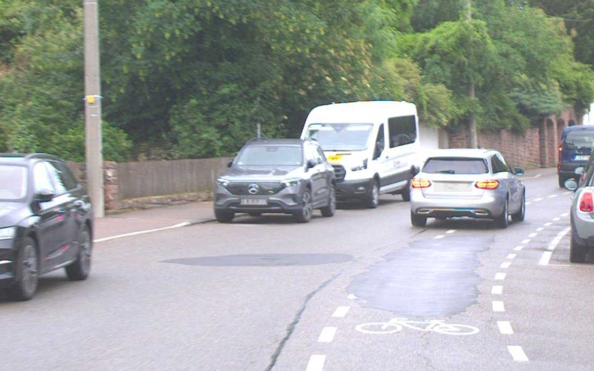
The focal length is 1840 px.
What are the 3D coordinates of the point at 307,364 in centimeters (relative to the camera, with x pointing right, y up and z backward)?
(8, -133, -1383)

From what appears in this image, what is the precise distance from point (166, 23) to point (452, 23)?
3191 centimetres

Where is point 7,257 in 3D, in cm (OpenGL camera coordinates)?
(-287, -71, -1820)

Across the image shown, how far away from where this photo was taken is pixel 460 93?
228ft

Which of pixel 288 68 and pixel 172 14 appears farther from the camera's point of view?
pixel 288 68

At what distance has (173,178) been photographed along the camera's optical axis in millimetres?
42155

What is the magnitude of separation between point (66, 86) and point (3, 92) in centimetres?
356

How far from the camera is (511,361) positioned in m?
14.5

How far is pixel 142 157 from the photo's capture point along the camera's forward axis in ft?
158

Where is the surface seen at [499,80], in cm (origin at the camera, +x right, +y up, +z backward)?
(794, 407, -7194)

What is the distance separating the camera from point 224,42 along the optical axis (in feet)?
161

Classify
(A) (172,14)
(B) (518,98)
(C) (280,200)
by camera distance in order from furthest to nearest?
(B) (518,98), (A) (172,14), (C) (280,200)

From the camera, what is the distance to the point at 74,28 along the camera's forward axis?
47920mm

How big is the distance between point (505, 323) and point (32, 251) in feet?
15.7

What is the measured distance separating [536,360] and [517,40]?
60800 millimetres

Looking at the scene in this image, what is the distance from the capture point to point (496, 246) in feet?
101

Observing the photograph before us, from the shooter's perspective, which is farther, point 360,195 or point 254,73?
point 254,73

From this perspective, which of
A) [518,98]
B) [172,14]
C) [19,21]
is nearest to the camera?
[172,14]

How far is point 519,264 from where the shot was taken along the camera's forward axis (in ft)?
87.5

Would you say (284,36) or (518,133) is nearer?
(284,36)

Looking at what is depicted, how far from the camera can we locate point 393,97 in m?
53.5

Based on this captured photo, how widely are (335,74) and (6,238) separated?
33.5 metres

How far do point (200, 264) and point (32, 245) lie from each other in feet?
26.1
